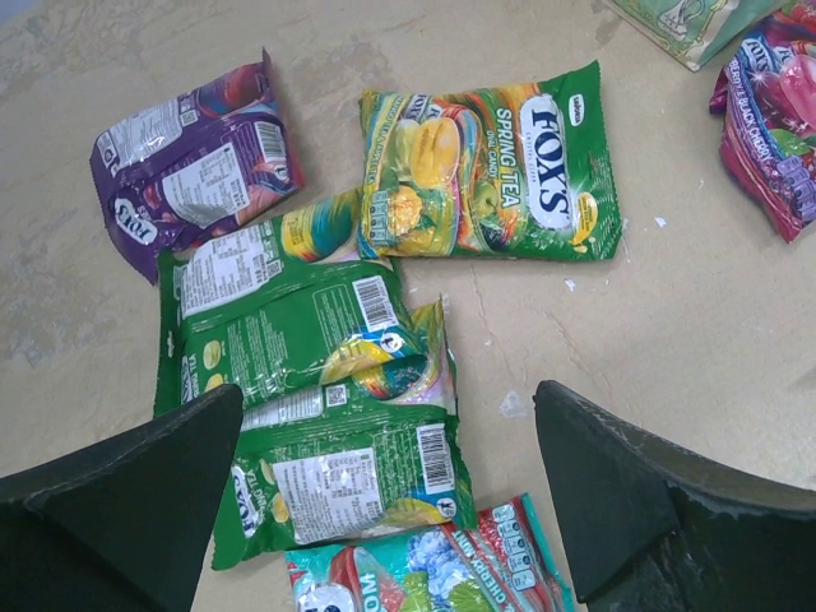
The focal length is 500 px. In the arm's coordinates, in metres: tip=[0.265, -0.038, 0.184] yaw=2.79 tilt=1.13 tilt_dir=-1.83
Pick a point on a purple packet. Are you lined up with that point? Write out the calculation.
Purple packet: pixel (199, 162)
Spot straight below the gripper: (439, 423)
Offset right in the image ≈ -0.165 m
Offset up in the image ≈ 0.179 m
Image right, in the arm's axes = (cos(yaw), sin(yaw)) = (cos(2.79), sin(2.79)) = (-0.939, 0.344)
Image up, in the arm's axes = (-sin(yaw), cos(yaw)) = (-0.344, -0.939)
Move = offset right × image right + offset up × image up = -0.165 × (-0.939, 0.344) + 0.179 × (-0.344, -0.939) = (0.093, -0.225) m
Target = tip + move = (0.265, -0.038) + (0.093, -0.225) = (0.358, -0.263) m
Length of the move = √(0.093² + (-0.225)²) = 0.243 m
Lined up (within 0.02 m)? 0.243 ≥ 0.02, so no
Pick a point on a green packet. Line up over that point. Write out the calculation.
Green packet: pixel (497, 171)
Spot straight below the gripper: (439, 423)
Offset right in the image ≈ 0.039 m
Offset up in the image ≈ 0.152 m
Image right, in the arm's axes = (cos(yaw), sin(yaw)) = (cos(2.79), sin(2.79)) = (-0.939, 0.344)
Image up, in the arm's axes = (-sin(yaw), cos(yaw)) = (-0.344, -0.939)
Move = offset right × image right + offset up × image up = 0.039 × (-0.939, 0.344) + 0.152 × (-0.344, -0.939) = (-0.089, -0.129) m
Target = tip + move = (0.265, -0.038) + (-0.089, -0.129) = (0.176, -0.167) m
Length of the move = √((-0.089)² + (-0.129)²) = 0.157 m
Lined up to begin with (within 0.02 m)? 0.157 ≥ 0.02, so no
